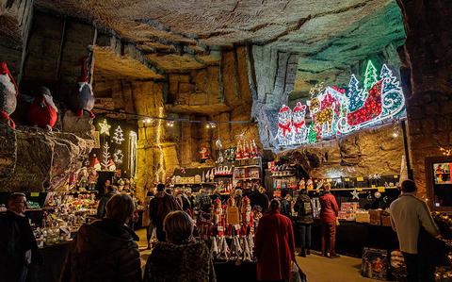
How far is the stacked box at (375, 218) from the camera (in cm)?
614.6
